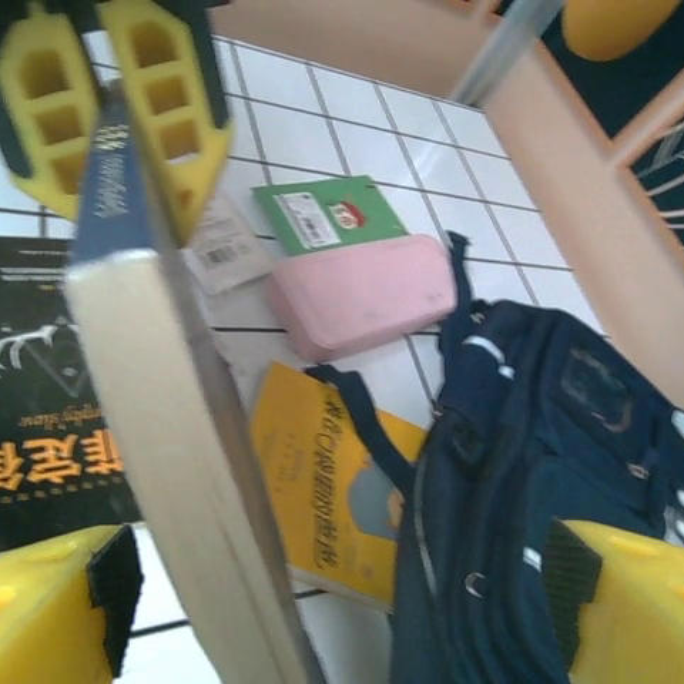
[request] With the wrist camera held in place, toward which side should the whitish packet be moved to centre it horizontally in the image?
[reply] right
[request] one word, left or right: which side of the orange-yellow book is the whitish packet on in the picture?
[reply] left
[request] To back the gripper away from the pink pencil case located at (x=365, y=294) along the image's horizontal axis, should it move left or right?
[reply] left
